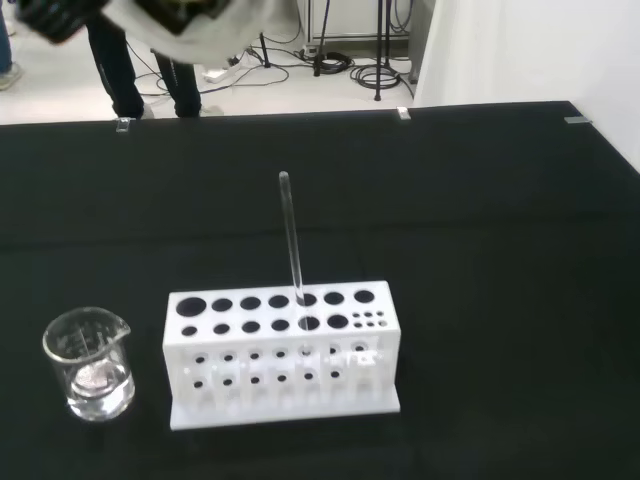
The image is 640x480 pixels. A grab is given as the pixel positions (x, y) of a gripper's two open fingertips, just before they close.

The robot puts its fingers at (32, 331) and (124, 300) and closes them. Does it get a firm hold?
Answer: No

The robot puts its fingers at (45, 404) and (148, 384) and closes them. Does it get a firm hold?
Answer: No

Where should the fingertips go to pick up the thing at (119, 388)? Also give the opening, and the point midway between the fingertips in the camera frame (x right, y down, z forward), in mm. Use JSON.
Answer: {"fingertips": [[42, 369], [139, 333]], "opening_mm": 90, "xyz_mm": [-220, 105, 588]}

